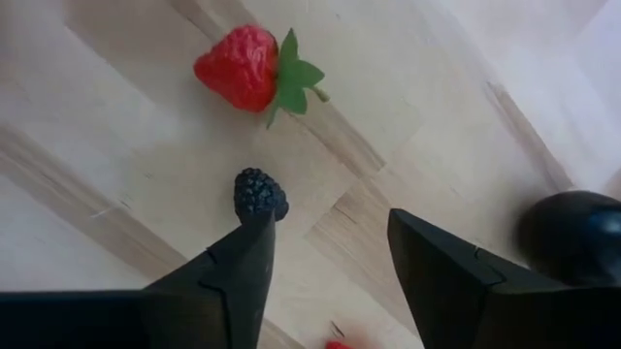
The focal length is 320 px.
Question: Compute the position of the blackberry relative to the camera in cm. Axis convention: x forward, y left, z up.
Answer: (13.4, 2.1, -1.0)

Question: Express the dark ball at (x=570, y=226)'s location in a fingertip-centered frame whose axes match the camera (x forward, y left, z up). Units: cm.
Answer: (5.1, -12.4, -0.9)

